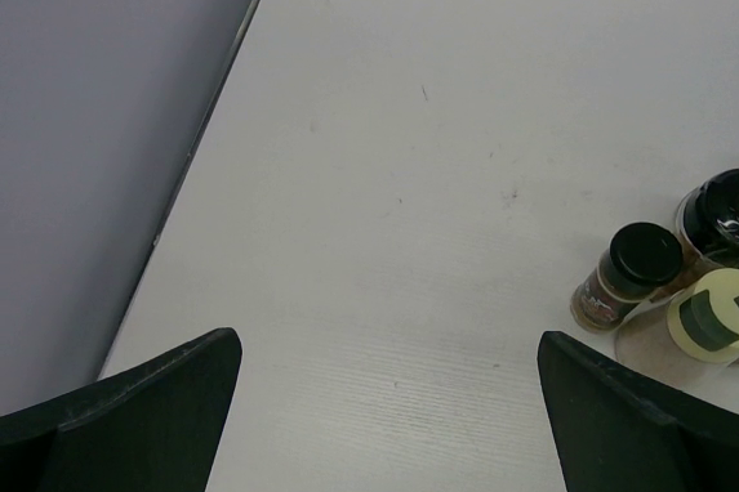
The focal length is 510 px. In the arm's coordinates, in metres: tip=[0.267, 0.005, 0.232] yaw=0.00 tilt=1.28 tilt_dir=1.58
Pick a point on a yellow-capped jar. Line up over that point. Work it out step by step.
Yellow-capped jar: pixel (722, 317)
Spot straight below the gripper: (414, 430)
Error right in the picture ≈ 0.168 m
Error up in the picture ≈ 0.044 m
Picture right, in the arm's axes = (cos(yaw), sin(yaw)) = (cos(0.00), sin(0.00)) = (1.000, 0.000)
Picture up, in the arm's axes = (-sin(yaw), cos(yaw)) = (0.000, 1.000)
Move = error right · picture right + error up · picture up = 0.168 · (1.000, 0.000) + 0.044 · (0.000, 1.000) = (0.168, 0.044) m
Target = tip + move = (0.267, 0.005) + (0.168, 0.044) = (0.435, 0.049) m
Distance to move = √(0.168² + 0.044²) = 0.174 m
Lined up before the move (within 0.02 m)? 0.174 ≥ 0.02, so no
